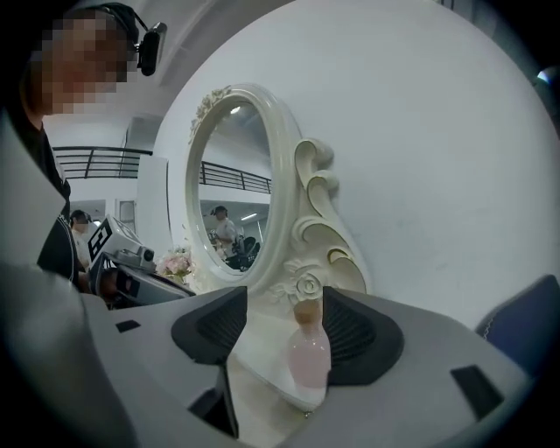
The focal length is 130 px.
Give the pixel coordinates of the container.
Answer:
[308,354]

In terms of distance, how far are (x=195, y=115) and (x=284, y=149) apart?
507 mm

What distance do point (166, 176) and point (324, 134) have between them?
1286mm

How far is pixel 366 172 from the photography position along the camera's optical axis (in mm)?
173

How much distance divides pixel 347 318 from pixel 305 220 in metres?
0.153

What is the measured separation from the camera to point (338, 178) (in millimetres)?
203

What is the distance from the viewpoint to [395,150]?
0.143 m

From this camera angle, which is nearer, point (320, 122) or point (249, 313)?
point (320, 122)

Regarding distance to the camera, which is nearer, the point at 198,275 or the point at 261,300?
the point at 261,300

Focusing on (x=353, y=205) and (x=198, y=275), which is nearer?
(x=353, y=205)

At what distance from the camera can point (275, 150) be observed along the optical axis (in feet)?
0.719

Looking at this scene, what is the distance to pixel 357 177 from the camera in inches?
7.19

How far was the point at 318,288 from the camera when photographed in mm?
183

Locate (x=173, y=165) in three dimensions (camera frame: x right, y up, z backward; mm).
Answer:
(-754, 406, -746)

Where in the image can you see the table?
(263, 349)

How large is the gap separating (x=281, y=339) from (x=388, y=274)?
224 mm

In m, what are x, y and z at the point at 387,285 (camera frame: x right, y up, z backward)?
(0.168, -0.098, -0.162)

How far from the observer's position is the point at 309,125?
8.54 inches

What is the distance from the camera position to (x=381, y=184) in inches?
6.35
